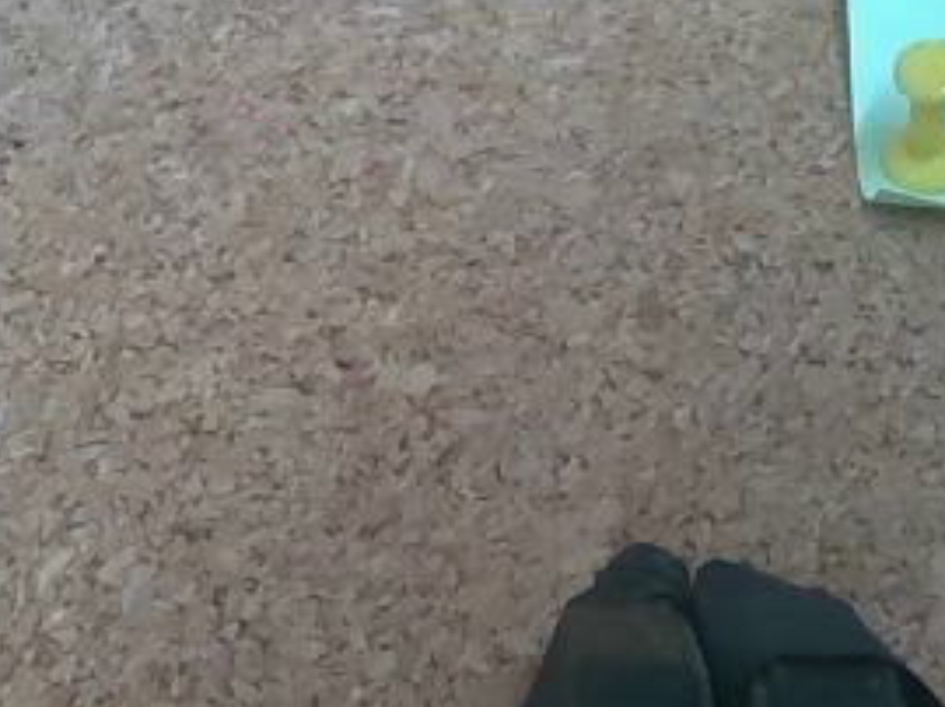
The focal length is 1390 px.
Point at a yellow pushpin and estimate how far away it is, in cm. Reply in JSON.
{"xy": [925, 155], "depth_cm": 12.6}
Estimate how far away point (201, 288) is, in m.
0.121
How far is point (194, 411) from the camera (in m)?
0.115
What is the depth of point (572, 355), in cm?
11.8
